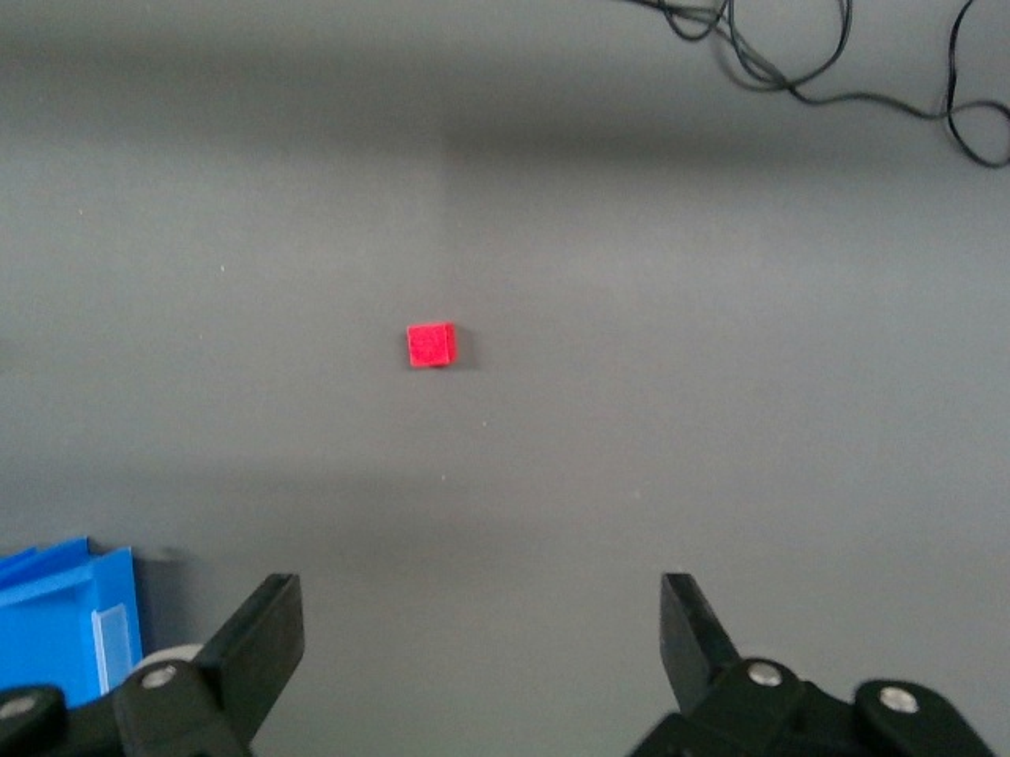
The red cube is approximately 44 millimetres in width.
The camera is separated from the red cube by 550 millimetres.
